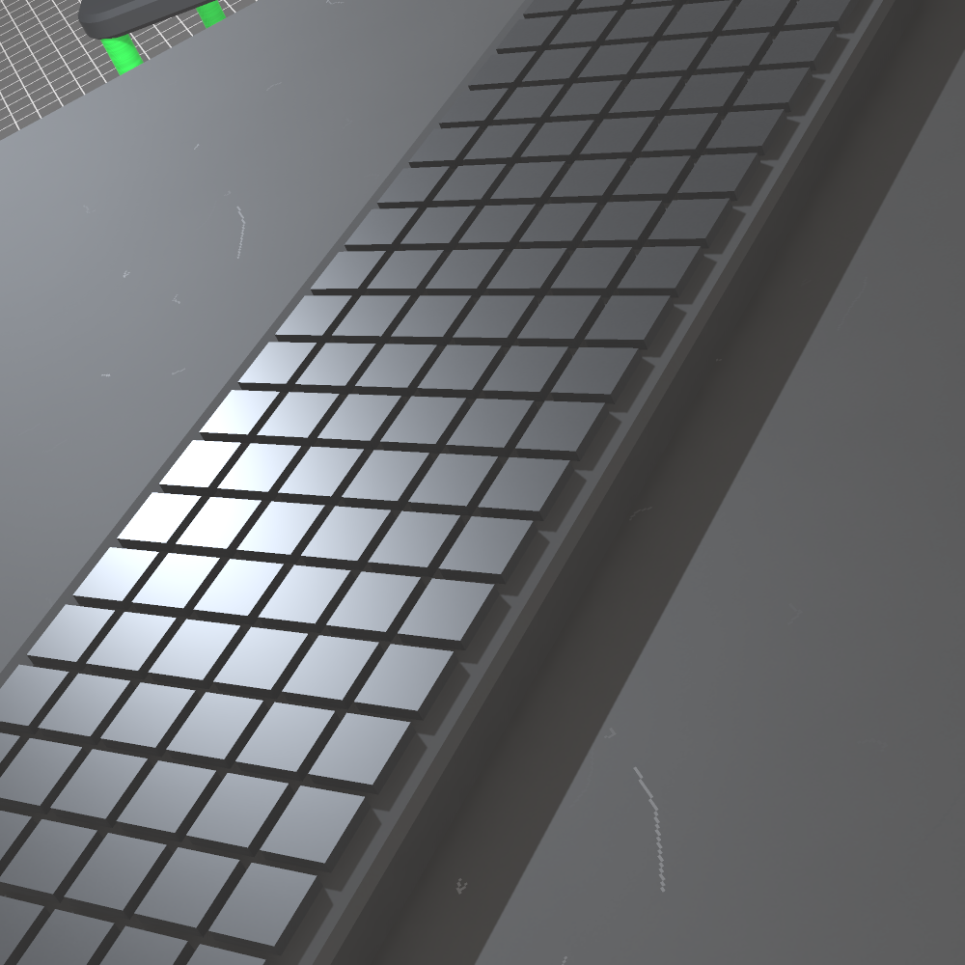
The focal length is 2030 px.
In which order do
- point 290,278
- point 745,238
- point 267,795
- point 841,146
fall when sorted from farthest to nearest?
point 290,278 → point 841,146 → point 745,238 → point 267,795

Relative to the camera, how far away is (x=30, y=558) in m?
0.53

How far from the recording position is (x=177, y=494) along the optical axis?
491mm

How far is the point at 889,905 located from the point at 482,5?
0.41m

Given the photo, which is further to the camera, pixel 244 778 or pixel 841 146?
pixel 841 146

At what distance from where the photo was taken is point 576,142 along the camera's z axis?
1.796 ft

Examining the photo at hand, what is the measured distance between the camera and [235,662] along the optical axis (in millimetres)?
434

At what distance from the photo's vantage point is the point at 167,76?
28.58 inches

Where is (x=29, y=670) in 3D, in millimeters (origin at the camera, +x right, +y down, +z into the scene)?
(-103, 43, 459)

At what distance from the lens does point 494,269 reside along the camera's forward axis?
51.7cm

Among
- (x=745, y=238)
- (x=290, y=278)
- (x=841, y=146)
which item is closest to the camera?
(x=745, y=238)

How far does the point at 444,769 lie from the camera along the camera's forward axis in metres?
0.39

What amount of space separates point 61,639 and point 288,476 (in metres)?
0.07

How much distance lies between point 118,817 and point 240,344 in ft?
0.61

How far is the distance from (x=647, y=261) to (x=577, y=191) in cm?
4.6

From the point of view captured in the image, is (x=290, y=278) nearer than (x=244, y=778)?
No

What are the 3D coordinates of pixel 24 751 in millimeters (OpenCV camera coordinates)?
(-99, 58, 438)

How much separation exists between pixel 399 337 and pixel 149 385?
0.313ft

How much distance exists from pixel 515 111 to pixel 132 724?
0.746 ft

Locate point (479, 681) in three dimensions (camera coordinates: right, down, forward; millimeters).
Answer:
(-1, 40, 406)

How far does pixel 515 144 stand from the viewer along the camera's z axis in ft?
1.83

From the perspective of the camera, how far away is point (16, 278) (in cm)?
64.9
